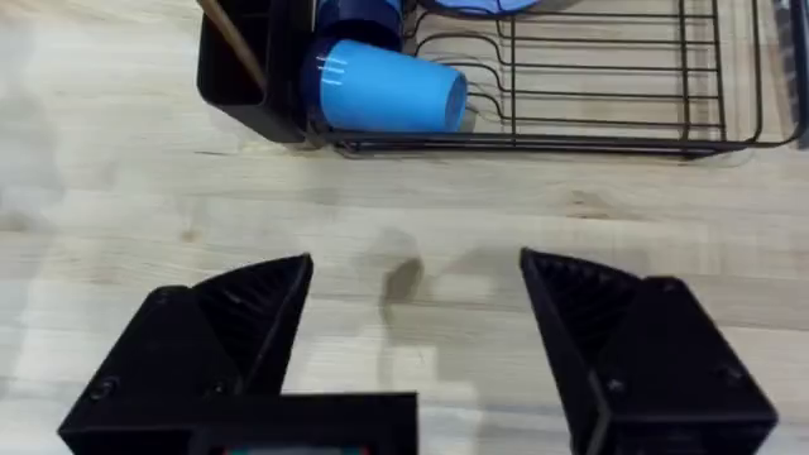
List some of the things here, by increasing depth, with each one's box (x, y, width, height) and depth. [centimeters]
black utensil holder: [197, 0, 115, 144]; 34.5 cm
wooden stick: [197, 0, 71, 92]; 36.0 cm
light blue cup: [301, 40, 167, 93]; 36.1 cm
black wire dish rack: [313, 0, 496, 158]; 44.8 cm

